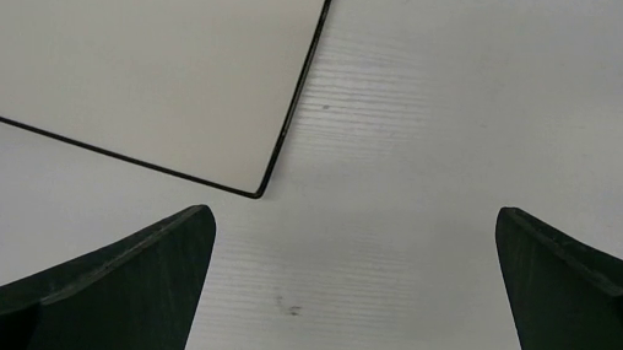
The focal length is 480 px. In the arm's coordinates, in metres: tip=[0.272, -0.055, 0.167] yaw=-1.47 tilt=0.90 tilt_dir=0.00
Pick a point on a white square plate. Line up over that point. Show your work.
White square plate: at (145, 6)
Spot straight below the gripper: (331, 191)
Error right in the image ≈ -0.114 m
Error up in the image ≈ 0.111 m
Image right, in the arm's axes = (cos(yaw), sin(yaw)) = (cos(-1.47), sin(-1.47)) = (0.101, -0.995)
Image up, in the arm's axes = (-sin(yaw), cos(yaw)) = (0.995, 0.101)
Move = error right × image right + error up × image up = -0.114 × (0.101, -0.995) + 0.111 × (0.995, 0.101) = (0.099, 0.125) m
New position = tip + move = (0.272, -0.055) + (0.099, 0.125) = (0.371, 0.070) m
Length of the move = √(0.099² + 0.125²) = 0.159 m
Lined up to begin with (within 0.02 m)? 0.159 ≥ 0.02, so no
